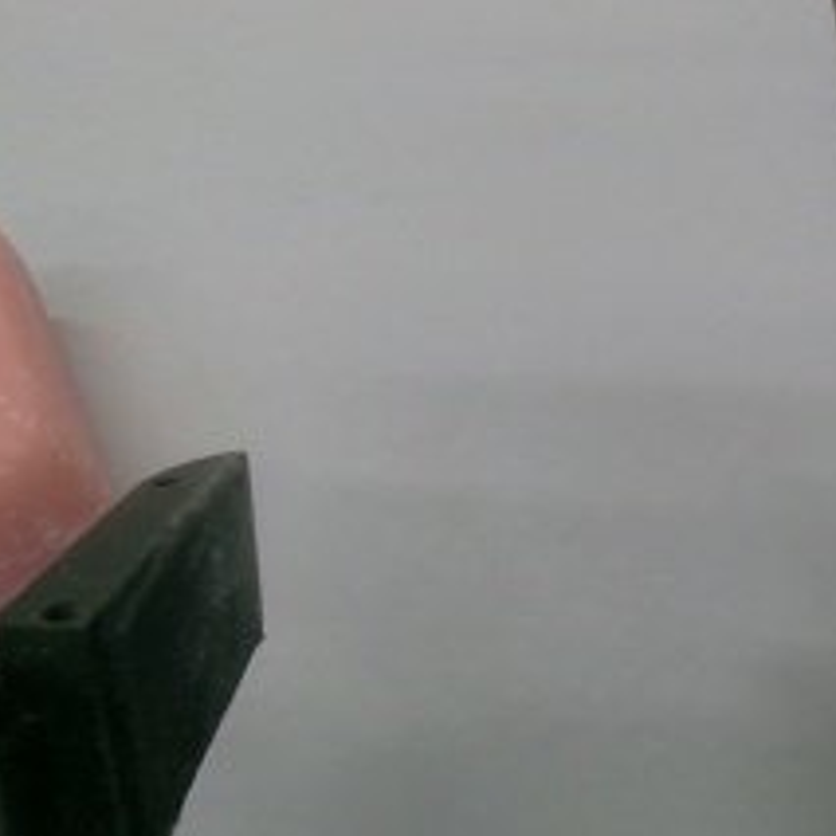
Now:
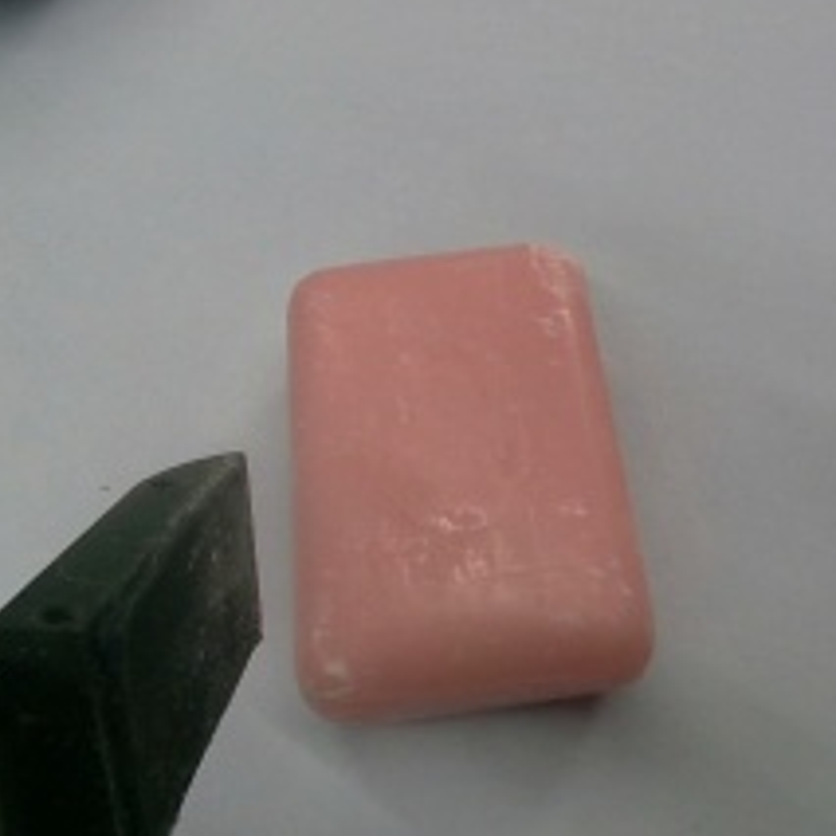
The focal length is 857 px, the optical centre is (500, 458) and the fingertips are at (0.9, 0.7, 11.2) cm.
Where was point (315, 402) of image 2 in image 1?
out of view
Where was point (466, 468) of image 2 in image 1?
out of view
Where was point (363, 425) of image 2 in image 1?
out of view
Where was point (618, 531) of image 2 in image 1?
[3, 376]
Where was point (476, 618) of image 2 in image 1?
out of view
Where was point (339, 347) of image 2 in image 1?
out of view
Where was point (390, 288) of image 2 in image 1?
out of view
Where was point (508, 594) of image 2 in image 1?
out of view
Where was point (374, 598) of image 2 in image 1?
out of view
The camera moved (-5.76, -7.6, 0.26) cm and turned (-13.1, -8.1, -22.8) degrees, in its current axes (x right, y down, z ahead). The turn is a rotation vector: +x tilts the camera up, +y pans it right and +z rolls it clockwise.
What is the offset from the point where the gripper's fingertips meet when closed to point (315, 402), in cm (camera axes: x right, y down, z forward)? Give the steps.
In image 1: out of view, so can't triangulate
Depth by eye ~ 13.5 cm
Right of the camera = (x - centre x) * depth / focal length = (315 - 500) * 13.5 / 857 = -2.9 cm
Down from the camera = (y - centre y) * depth / focal length = (402 - 458) * 13.5 / 857 = -0.9 cm
From the fingertips = (right, down, depth) - fingertips = (-2.9, -0.9, 13.5) - (0.9, 0.7, 11.2) = (-3.8, -1.6, 2.3) cm
Between the fingers? no
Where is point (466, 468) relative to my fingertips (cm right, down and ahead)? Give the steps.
In image 1: out of view, so can't triangulate
Depth by eye ~ 12.8 cm
Right of the camera = (x - centre x) * depth / focal length = (466 - 500) * 12.8 / 857 = -0.5 cm
Down from the camera = (y - centre y) * depth / focal length = (468 - 458) * 12.8 / 857 = 0.1 cm
From the fingertips = (right, down, depth) - fingertips = (-0.5, 0.1, 12.8) - (0.9, 0.7, 11.2) = (-1.4, -0.6, 1.6) cm
Between the fingers? no
